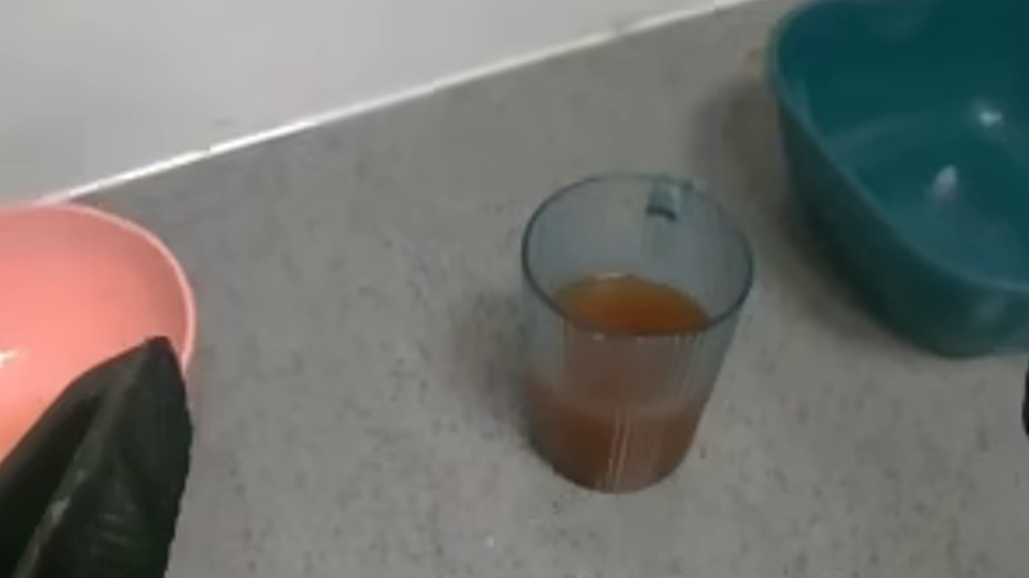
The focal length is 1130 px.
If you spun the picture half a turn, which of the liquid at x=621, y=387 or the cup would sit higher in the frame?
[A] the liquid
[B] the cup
[A] the liquid
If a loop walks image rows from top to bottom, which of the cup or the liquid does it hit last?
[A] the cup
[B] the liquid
[B] the liquid
